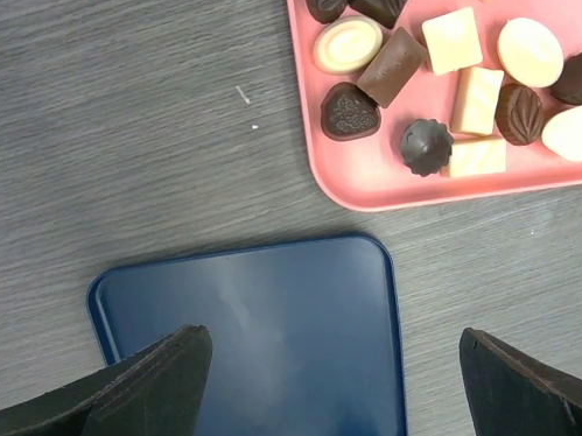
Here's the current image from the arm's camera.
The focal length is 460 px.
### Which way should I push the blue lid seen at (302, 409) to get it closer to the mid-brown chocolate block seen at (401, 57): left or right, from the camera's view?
right

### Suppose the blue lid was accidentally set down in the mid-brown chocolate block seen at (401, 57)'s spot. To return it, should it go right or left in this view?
left

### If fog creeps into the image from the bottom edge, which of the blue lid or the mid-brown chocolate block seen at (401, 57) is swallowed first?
the blue lid

